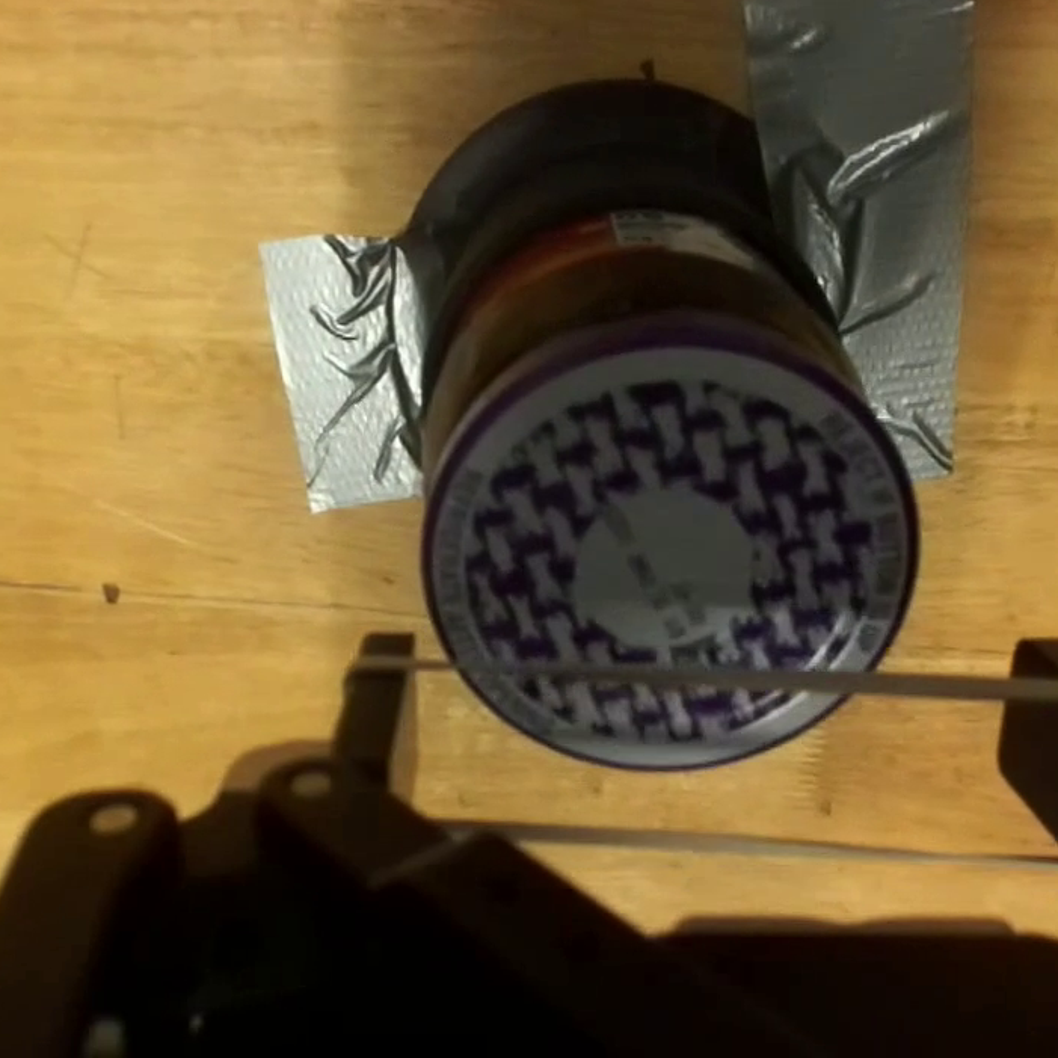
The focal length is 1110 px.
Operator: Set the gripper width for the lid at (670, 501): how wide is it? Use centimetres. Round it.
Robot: 6 centimetres
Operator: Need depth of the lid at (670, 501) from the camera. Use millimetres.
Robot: 141 millimetres
